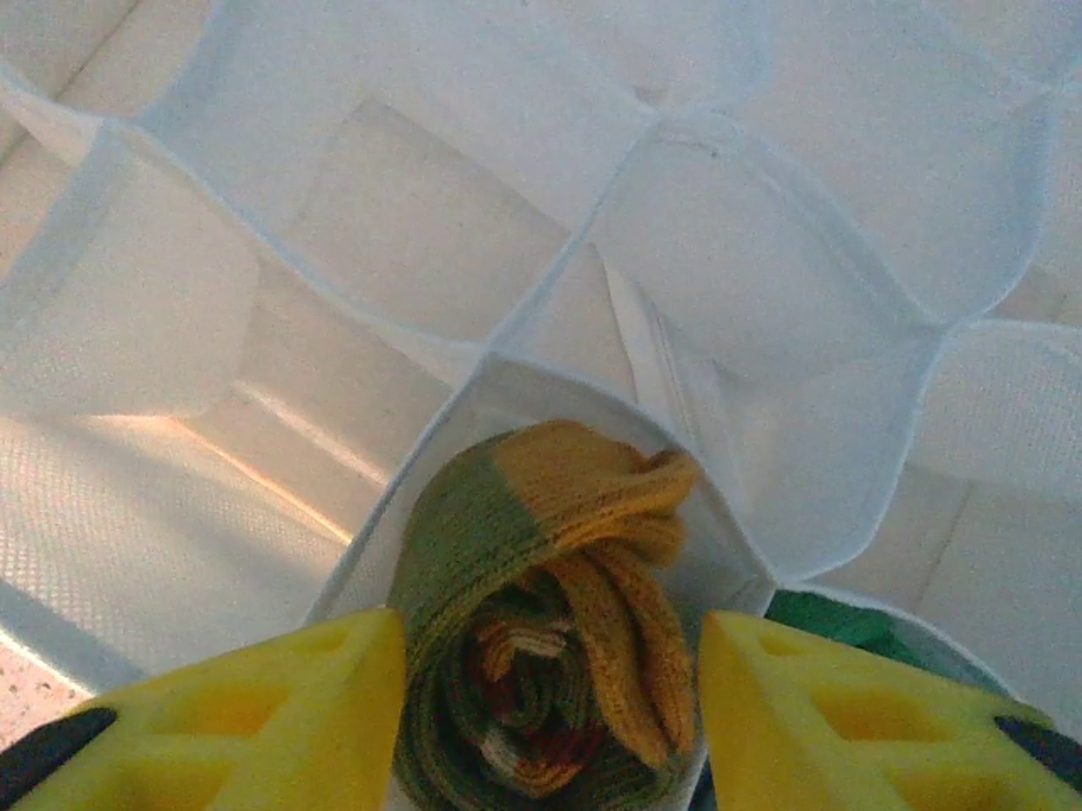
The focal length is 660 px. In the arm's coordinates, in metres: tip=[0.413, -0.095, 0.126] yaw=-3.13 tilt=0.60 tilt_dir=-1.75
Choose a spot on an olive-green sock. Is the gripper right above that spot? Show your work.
Olive-green sock: at (541, 651)
Spot straight below the gripper: (540, 626)
Offset right in the image ≈ 0.000 m
Offset up in the image ≈ -0.004 m
Image right, in the arm's axes = (cos(yaw), sin(yaw)) = (cos(-3.13), sin(-3.13)) = (-1.000, -0.012)
Image up, in the arm's axes = (-sin(yaw), cos(yaw)) = (0.012, -1.000)
Move = offset right * image right + offset up * image up = 0.000 * (-1.000, -0.012) + (-0.004) * (0.012, -1.000) = (0.000, 0.004) m
New position = tip + move = (0.413, -0.095) + (0.000, 0.004) = (0.413, -0.091) m
Length of the move = sqrt(0.000^2 + 0.004^2) = 0.004 m
Lined up (within 0.02 m)? 0.004 < 0.02, so yes
